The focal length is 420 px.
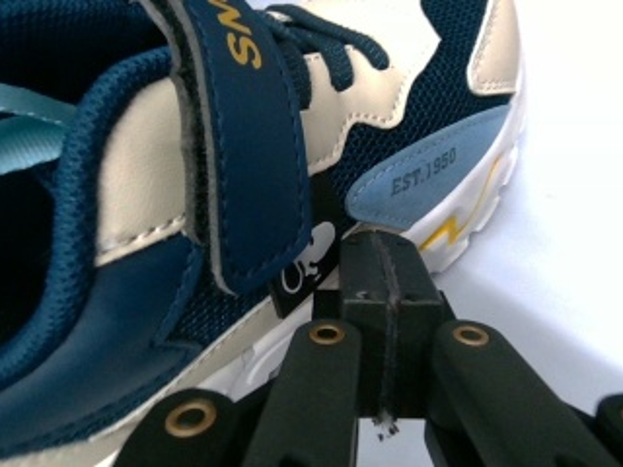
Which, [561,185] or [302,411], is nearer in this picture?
[302,411]

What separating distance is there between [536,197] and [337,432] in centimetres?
14.4

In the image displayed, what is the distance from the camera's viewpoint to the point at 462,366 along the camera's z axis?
0.201 feet

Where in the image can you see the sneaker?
(211,195)

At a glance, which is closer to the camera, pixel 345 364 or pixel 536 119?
pixel 345 364

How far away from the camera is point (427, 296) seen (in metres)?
0.077

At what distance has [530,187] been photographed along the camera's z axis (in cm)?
16.3

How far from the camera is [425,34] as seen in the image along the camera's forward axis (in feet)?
0.395

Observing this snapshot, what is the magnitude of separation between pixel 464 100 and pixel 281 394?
0.350 ft

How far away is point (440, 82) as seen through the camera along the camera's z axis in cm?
12.3

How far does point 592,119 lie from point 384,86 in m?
0.102

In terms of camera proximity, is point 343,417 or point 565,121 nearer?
point 343,417

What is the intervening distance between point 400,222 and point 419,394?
0.062 m

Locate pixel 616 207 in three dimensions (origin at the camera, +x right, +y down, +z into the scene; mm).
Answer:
(110, -10, 148)

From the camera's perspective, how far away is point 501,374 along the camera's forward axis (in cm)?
5.9

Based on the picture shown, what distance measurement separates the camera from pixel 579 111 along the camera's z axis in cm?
16.5

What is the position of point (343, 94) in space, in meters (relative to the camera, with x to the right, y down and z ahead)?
(0.009, -0.037, 0.113)

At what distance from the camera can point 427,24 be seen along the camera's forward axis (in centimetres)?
12.1
